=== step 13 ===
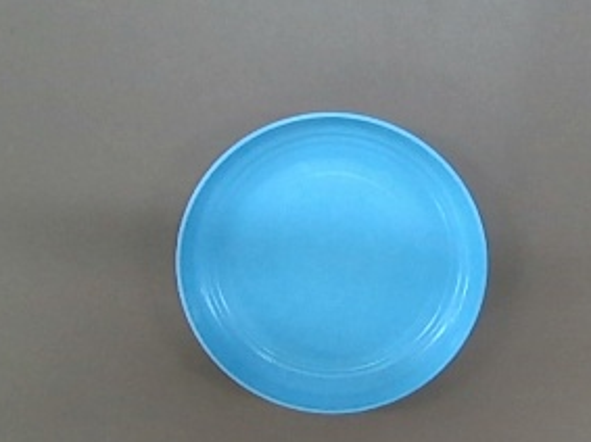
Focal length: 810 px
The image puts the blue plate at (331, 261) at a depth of 532 millimeters.
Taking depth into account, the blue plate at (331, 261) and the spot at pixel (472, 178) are 108 millimeters apart.
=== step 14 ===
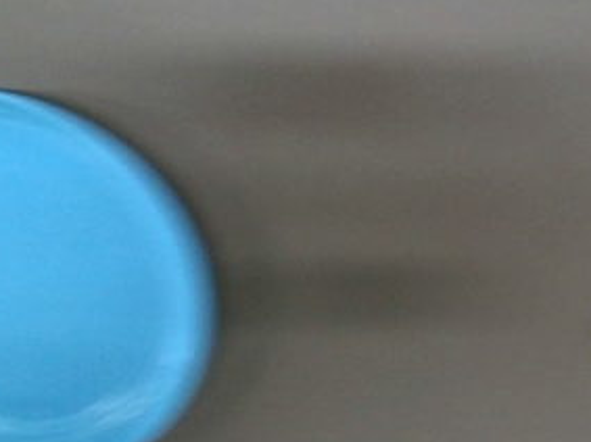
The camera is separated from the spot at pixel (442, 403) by 408 millimeters.
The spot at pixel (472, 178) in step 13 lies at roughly 523 millimeters from the camera.
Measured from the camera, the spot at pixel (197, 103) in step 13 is 525 millimeters away.
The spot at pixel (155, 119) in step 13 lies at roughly 528 millimeters from the camera.
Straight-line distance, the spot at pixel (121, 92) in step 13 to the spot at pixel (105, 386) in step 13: 198 millimeters.
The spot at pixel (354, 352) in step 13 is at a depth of 538 millimeters.
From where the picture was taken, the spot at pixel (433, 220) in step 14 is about 379 millimeters away.
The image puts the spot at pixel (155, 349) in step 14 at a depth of 393 millimeters.
